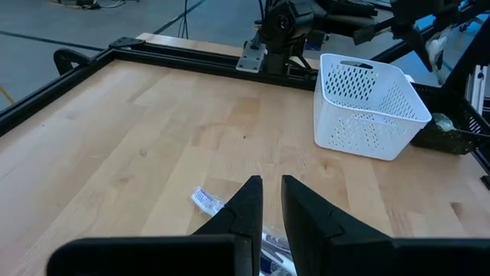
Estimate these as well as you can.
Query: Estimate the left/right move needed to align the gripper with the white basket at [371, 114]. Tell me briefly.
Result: Close to 154 mm to the right.
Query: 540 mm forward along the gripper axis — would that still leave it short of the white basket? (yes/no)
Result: no
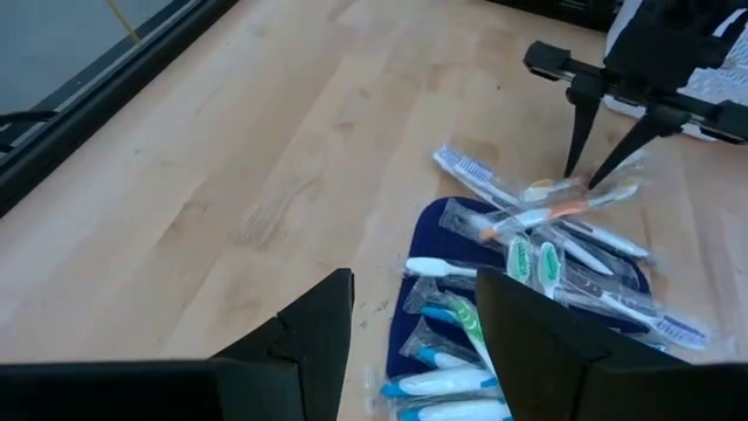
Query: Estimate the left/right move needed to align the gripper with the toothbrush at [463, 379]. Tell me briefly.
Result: Close to 42 mm to the right.
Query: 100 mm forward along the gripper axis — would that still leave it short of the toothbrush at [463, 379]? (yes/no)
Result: no
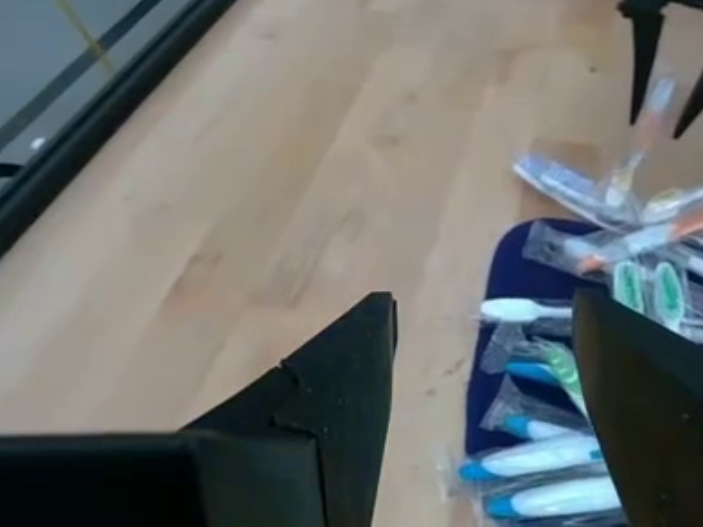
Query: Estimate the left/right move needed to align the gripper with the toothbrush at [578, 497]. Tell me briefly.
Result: Close to 58 mm to the right.
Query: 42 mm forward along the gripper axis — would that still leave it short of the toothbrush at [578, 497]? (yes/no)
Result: yes
